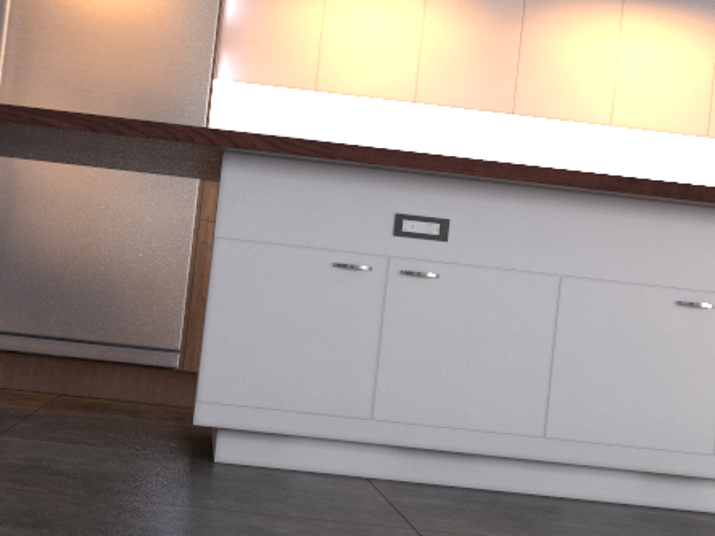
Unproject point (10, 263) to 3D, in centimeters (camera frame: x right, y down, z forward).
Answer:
(-150, -2, 610)

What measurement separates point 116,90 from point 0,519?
365 centimetres

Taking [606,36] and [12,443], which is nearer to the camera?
[12,443]

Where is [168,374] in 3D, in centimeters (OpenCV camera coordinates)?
(-84, 47, 628)

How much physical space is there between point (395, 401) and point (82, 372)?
242 centimetres

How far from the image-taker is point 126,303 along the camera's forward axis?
6.15m

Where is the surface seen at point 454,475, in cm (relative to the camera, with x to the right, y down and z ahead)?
(29, 62, 428)

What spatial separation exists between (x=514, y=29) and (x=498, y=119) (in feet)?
1.56

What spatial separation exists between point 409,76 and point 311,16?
0.56m

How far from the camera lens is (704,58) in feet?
23.3

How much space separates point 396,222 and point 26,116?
1.11 m

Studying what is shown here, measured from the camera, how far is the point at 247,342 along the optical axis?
13.6 ft

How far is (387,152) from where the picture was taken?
13.4 ft

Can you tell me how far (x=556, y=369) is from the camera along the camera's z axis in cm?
426

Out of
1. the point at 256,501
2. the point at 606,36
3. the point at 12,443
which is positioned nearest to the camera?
the point at 256,501

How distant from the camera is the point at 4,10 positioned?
20.0ft

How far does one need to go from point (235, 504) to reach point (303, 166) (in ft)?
3.98

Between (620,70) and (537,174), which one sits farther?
(620,70)

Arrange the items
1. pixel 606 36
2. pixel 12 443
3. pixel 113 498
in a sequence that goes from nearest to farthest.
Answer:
1. pixel 113 498
2. pixel 12 443
3. pixel 606 36

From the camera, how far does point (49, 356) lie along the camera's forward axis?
617cm

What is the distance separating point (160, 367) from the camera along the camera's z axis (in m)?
6.26

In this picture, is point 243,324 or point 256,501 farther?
point 243,324

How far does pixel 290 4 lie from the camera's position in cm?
687
